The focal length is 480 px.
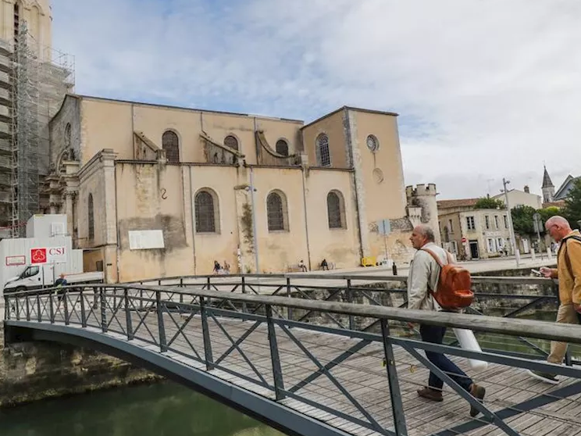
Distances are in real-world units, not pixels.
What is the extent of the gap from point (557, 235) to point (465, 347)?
1363 mm

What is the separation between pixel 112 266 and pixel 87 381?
29.6 ft

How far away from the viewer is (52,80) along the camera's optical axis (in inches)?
1231

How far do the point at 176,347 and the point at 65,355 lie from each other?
644 centimetres

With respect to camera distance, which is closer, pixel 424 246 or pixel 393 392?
pixel 393 392

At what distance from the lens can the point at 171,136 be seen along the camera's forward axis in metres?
28.0

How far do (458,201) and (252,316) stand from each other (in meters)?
53.9

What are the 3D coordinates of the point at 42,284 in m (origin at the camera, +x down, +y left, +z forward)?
(2.72, 10.12, 18.65)

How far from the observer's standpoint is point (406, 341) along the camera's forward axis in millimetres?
3223

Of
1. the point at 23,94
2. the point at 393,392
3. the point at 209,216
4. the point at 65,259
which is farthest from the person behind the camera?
the point at 23,94

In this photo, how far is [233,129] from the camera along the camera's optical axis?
99.4 feet

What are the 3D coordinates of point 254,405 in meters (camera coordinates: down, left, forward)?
(1.79, 0.36, 4.66)

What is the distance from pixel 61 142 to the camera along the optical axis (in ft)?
90.2

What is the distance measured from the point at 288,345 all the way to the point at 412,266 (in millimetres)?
3204

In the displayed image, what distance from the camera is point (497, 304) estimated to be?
71.0 ft

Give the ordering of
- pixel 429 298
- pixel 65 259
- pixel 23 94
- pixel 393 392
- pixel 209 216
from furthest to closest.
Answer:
pixel 23 94 → pixel 209 216 → pixel 65 259 → pixel 429 298 → pixel 393 392

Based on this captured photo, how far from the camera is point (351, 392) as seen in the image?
463cm

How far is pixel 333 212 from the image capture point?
29338 millimetres

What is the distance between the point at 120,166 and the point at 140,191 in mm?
1470

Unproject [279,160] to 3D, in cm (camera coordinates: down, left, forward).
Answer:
(-376, 83, 3129)

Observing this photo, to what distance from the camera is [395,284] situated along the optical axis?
18992mm

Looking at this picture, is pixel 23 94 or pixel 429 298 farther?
pixel 23 94

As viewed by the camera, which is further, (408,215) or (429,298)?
(408,215)
